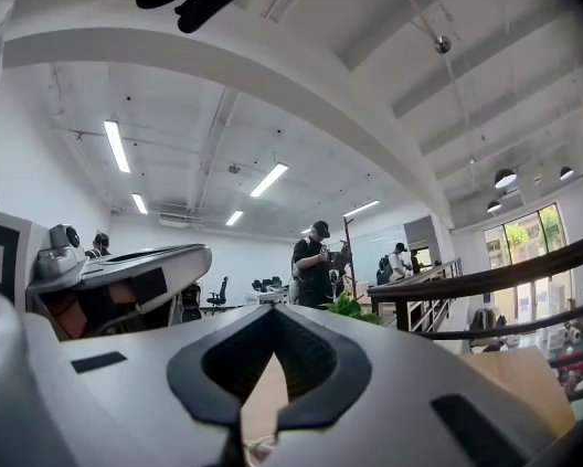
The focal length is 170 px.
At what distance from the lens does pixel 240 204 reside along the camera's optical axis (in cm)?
520.1

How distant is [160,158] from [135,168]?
841 millimetres

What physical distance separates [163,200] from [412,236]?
7367 millimetres

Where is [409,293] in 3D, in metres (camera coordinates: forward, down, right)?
(0.638, 0.258, 0.509)

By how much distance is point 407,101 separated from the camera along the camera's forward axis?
2.043 metres

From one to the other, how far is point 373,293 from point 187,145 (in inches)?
136.57

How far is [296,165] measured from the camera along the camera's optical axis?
3647mm

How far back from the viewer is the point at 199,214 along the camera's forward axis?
5.110 metres

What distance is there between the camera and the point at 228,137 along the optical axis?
2625mm

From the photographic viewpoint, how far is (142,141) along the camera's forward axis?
6.747ft

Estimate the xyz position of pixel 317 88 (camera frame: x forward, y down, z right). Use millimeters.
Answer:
(849, -909, 188)

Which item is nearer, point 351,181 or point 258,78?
point 258,78

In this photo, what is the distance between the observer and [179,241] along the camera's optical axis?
16.008ft

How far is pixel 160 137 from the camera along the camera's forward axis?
2.163 metres

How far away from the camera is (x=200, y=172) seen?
3.317 m

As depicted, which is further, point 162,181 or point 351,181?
point 351,181

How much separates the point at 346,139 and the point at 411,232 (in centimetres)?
426.9

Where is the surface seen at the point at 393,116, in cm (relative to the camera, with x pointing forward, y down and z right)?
(229.1, -195.8, 180.6)

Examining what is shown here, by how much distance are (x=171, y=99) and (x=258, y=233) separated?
216.80 inches

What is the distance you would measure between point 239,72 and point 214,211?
210.11 inches

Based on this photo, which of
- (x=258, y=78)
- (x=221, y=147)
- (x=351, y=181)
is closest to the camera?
(x=258, y=78)

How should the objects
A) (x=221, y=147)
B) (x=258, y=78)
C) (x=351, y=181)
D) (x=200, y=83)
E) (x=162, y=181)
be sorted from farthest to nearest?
1. (x=351, y=181)
2. (x=162, y=181)
3. (x=221, y=147)
4. (x=200, y=83)
5. (x=258, y=78)

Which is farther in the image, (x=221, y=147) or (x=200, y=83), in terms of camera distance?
(x=221, y=147)
